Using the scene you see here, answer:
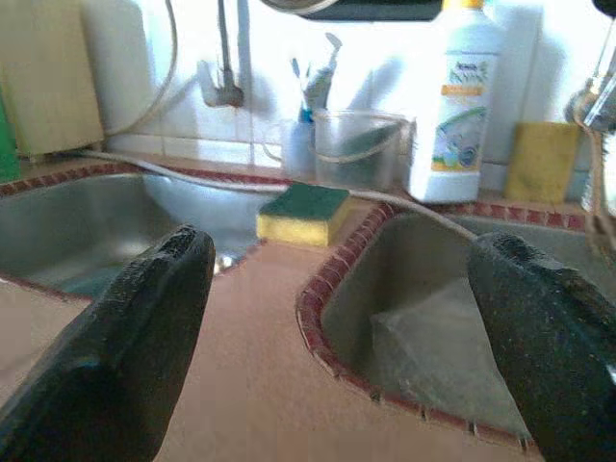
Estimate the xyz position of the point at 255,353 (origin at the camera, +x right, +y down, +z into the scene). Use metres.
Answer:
(-0.028, 0.066, 0.202)

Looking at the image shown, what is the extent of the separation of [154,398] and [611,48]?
21.18 inches

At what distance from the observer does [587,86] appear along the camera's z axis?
0.429m

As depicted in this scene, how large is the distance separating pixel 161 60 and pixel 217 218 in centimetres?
29.2

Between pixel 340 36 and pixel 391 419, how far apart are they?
0.490 m

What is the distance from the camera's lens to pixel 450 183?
43.4 cm

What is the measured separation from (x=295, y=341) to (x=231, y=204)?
0.382 m

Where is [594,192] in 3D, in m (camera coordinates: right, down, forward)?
(0.304, -0.038, 0.411)

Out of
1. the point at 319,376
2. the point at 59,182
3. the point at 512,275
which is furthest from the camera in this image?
the point at 59,182

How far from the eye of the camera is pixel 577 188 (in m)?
0.442

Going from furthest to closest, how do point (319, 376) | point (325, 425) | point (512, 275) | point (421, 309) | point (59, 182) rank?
point (59, 182) > point (421, 309) > point (319, 376) > point (325, 425) > point (512, 275)

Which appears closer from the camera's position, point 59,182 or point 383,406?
point 383,406

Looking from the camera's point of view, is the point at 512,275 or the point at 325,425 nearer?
the point at 512,275

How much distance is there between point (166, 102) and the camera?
2.180 ft

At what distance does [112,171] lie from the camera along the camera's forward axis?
2.061 feet

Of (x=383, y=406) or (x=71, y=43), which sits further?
(x=71, y=43)

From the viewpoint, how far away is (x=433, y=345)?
1.221 feet

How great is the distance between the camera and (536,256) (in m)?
0.080

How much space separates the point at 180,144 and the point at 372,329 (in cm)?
48.9

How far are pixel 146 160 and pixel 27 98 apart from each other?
0.184 metres

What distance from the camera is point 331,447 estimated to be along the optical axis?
14.9 cm

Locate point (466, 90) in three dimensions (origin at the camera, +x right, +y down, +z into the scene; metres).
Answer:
(0.163, -0.141, 0.399)

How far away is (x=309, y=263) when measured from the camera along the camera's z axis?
0.991ft
